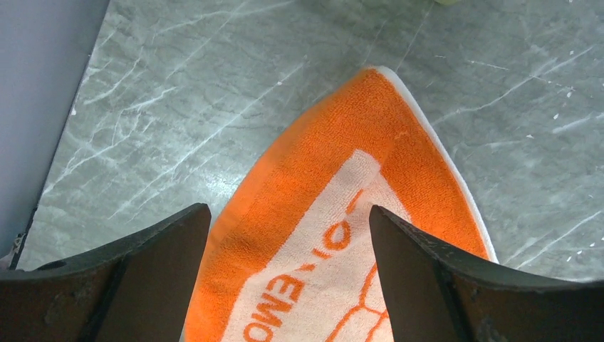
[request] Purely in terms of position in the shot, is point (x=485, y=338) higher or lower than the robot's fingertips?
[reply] Lower.
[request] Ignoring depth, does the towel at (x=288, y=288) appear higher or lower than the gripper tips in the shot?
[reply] Lower.
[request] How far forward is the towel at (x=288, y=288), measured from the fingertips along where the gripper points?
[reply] 0.3 inches.
